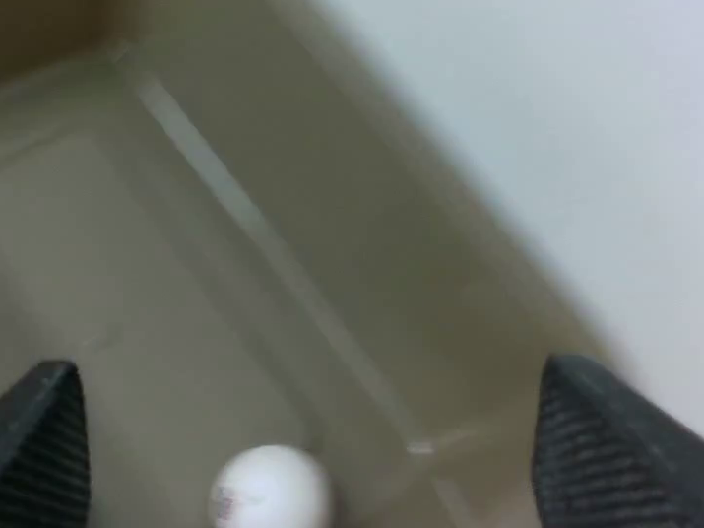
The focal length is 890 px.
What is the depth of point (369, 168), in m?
0.334
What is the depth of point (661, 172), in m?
0.267
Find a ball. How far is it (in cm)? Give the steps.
Location: (271, 490)
Edges: (214, 486), (330, 486)
Size in pixels = 330 - 214 = 116 px
Physical size ≈ 4.0 cm
Distance = focal length × physical size / size in pixels = 890 × 4.0 / 116 = 30.7 cm
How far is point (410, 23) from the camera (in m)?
0.318
